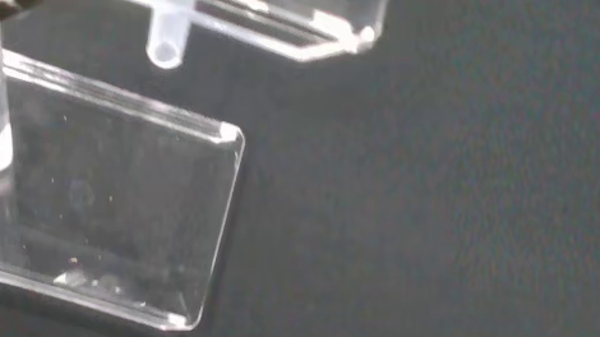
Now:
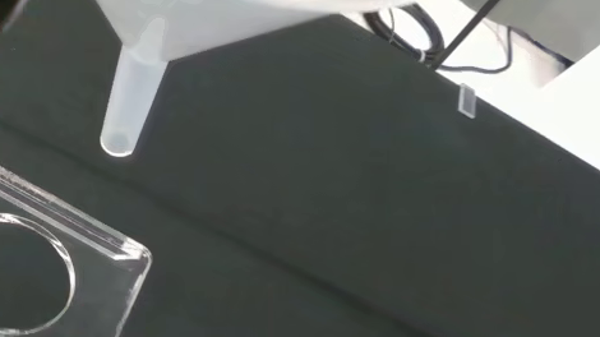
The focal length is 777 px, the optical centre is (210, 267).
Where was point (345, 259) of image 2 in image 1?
out of view
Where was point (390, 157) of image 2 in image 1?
out of view
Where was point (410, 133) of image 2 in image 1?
out of view
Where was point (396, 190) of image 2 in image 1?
out of view
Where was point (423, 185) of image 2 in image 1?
out of view
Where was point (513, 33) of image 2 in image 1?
out of view
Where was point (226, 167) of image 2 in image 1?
out of view
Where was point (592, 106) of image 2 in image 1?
out of view
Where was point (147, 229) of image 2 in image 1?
out of view
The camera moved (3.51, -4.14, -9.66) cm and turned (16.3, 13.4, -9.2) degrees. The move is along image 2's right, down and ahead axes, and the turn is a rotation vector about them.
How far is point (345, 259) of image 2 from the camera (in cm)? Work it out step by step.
Same point in image 1: out of view, so can't triangulate
Depth: about 61.5 cm
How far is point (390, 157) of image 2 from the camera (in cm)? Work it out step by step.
Same point in image 1: out of view, so can't triangulate
Depth: about 70.9 cm
